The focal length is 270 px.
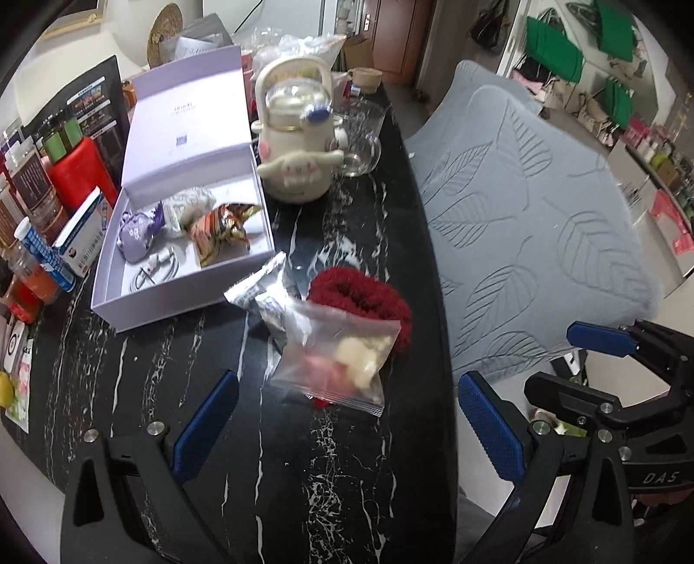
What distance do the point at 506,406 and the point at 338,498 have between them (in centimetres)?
19.0

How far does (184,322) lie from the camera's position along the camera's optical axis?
0.825 ft

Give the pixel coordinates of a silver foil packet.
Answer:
[260,291]

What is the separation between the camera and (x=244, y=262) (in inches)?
9.20

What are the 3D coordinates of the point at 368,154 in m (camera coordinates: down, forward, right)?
(-0.198, 0.342, 0.032)

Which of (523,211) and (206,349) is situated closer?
(206,349)

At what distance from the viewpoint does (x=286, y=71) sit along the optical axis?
22.8 centimetres

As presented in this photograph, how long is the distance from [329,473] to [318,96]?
1.244 ft

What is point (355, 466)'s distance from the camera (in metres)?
0.202

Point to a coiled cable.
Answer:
(152,269)

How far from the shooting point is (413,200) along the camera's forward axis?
1.259 ft

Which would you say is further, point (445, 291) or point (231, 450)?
point (445, 291)

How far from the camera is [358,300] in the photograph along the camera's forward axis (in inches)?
9.34

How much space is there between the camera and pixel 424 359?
0.856 feet

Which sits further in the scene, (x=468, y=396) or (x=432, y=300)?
(x=432, y=300)

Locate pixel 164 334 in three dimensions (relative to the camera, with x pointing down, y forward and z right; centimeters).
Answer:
(4.5, 24.1, -19.9)

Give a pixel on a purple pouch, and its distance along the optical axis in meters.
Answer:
(137, 234), 0.258 meters

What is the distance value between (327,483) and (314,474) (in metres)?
0.015

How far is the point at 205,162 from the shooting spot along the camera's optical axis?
0.325 metres

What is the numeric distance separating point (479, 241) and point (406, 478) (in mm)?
325
